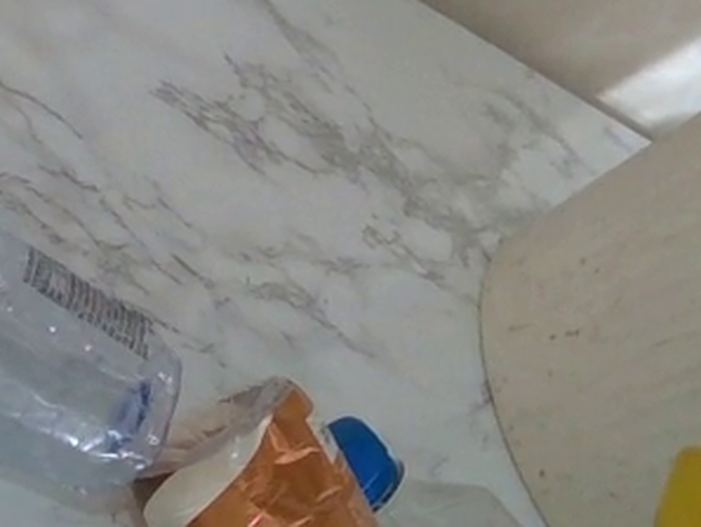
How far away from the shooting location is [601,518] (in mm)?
410

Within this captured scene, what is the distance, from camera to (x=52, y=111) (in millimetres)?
323

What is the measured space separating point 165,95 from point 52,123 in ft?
0.206

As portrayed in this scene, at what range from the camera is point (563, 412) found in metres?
0.412

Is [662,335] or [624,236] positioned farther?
[624,236]

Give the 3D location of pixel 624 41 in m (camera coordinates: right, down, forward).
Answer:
(0.184, -0.153, 0.660)

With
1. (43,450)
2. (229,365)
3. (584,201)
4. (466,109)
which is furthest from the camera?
(466,109)

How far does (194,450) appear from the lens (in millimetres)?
245

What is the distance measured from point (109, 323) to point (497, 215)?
0.320m

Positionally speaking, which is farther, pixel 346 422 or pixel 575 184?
pixel 575 184

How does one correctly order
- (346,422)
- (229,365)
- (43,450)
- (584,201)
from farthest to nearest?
(584,201)
(229,365)
(346,422)
(43,450)

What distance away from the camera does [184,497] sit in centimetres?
24.0

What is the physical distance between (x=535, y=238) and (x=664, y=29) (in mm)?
266

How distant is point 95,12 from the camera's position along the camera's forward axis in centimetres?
36.2

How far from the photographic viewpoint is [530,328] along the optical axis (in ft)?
1.419

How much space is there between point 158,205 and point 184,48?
89 mm

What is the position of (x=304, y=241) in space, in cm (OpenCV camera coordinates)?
(-2.0, -1.0, 39.4)

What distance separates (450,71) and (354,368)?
0.804 ft

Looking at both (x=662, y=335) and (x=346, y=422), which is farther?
(x=662, y=335)

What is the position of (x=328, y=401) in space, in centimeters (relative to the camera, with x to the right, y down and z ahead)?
(-1.0, 5.2, 36.2)

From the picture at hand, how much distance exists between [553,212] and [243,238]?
0.180m

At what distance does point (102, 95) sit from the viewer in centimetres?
34.5

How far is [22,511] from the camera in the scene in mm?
252
